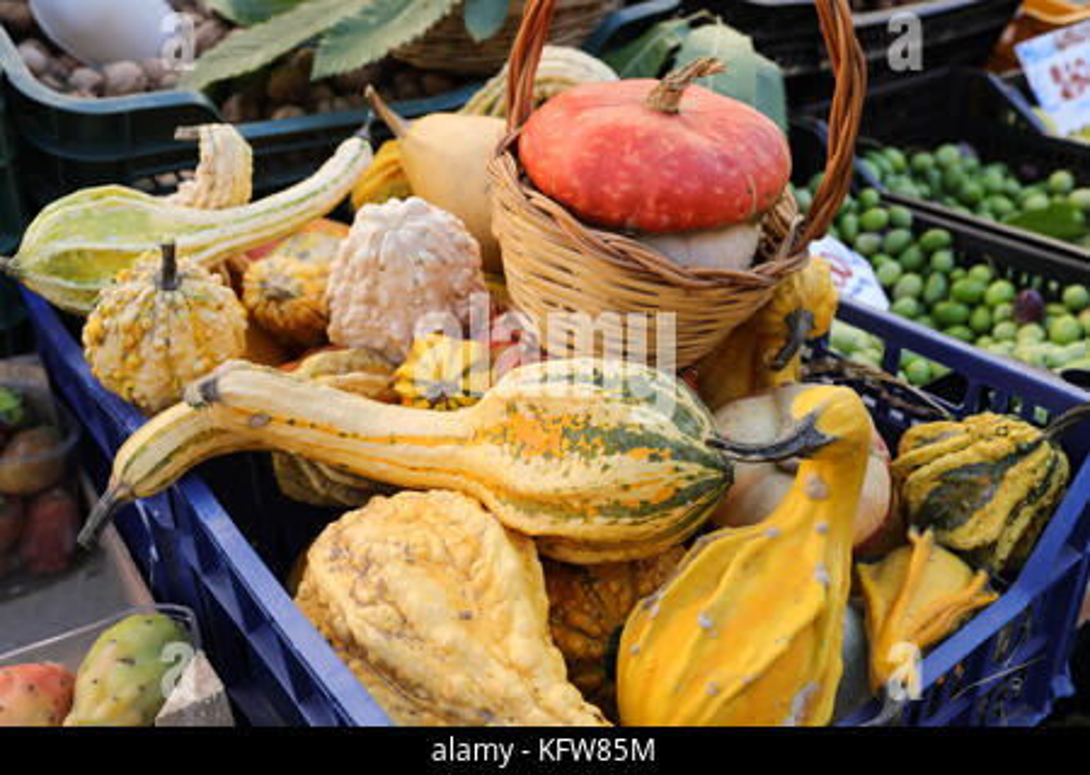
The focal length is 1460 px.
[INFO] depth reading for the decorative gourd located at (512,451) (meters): 0.603
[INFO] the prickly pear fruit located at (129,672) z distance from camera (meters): 0.593
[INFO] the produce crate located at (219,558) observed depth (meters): 0.615
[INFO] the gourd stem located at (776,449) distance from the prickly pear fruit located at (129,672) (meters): 0.276
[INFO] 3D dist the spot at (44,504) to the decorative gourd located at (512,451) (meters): 0.303
